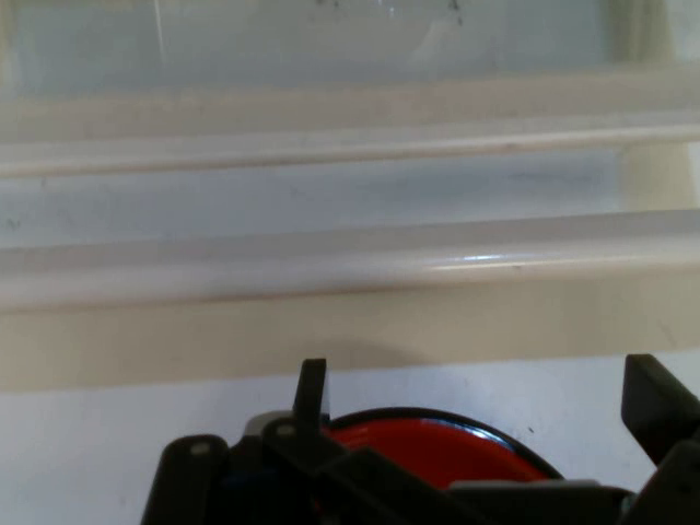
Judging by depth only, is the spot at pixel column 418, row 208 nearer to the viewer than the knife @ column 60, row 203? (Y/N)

not in this picture

